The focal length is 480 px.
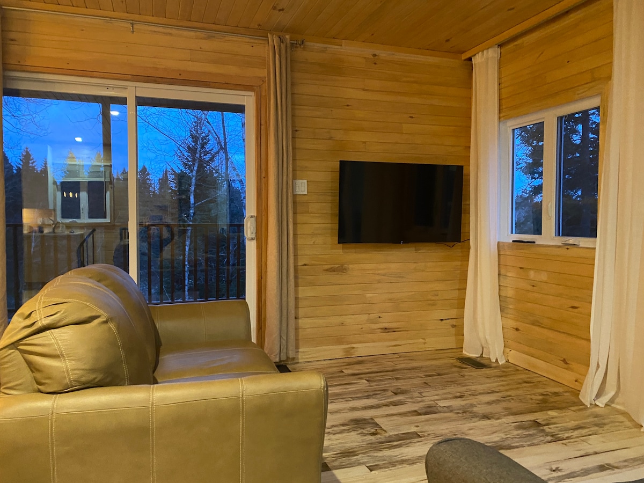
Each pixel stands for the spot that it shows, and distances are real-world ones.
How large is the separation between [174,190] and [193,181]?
0.17 metres

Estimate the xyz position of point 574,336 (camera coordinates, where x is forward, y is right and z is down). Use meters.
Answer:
(3.45, 1.81, 0.68)

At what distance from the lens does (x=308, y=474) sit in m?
1.50

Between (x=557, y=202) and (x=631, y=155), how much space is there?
80 cm

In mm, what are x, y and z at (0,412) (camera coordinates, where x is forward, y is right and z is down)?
(1284, -859, 459)

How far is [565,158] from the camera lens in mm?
3627

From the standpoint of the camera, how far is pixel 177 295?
12.8 feet

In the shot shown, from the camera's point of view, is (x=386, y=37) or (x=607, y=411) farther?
(x=386, y=37)

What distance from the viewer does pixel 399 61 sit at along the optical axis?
4.30 meters

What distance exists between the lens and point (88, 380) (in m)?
1.39

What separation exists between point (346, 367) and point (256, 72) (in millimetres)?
2526

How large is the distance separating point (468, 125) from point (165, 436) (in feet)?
13.1

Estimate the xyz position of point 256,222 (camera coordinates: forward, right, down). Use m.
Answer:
(3.98, -0.54, -0.16)

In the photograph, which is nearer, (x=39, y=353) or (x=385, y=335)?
(x=39, y=353)

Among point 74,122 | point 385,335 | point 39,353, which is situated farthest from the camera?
point 385,335

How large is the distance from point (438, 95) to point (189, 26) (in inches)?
87.9

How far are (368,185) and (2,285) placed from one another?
2.82m

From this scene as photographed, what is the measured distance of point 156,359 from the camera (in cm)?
238

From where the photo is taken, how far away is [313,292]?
412 centimetres

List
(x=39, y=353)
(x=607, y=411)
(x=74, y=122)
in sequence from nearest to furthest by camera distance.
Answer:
(x=39, y=353) → (x=607, y=411) → (x=74, y=122)

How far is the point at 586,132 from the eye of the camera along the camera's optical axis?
11.3 ft

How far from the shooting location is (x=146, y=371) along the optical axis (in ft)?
5.58

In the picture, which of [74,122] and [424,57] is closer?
[74,122]
